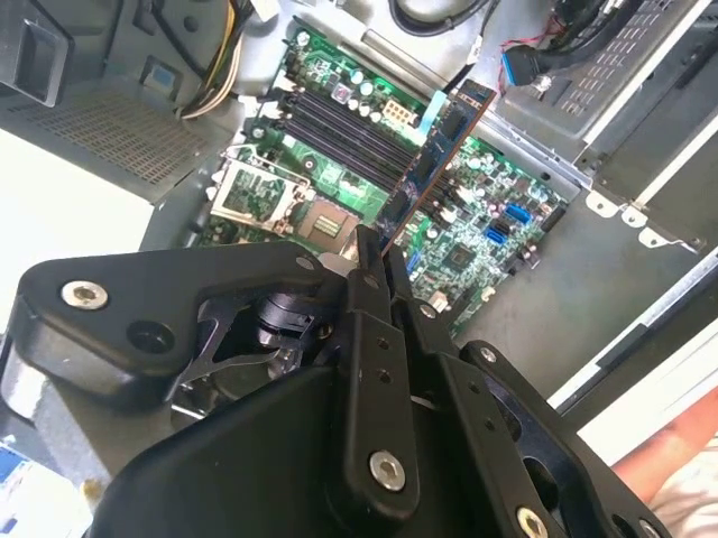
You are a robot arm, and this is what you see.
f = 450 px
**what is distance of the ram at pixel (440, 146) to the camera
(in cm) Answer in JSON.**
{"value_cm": 14.1}

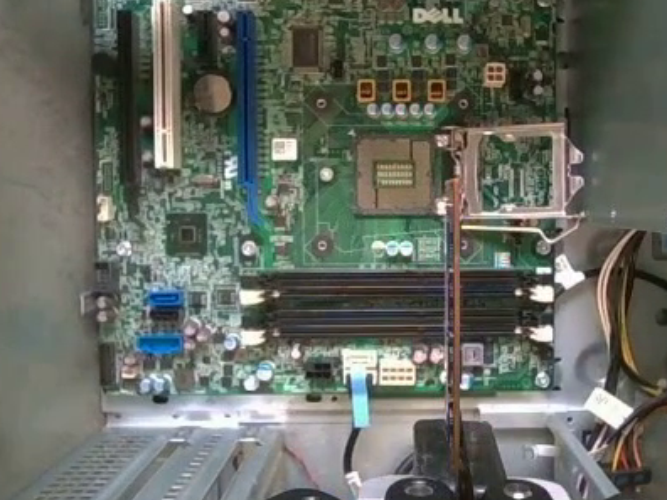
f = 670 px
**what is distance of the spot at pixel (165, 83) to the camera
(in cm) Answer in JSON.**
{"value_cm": 34.4}

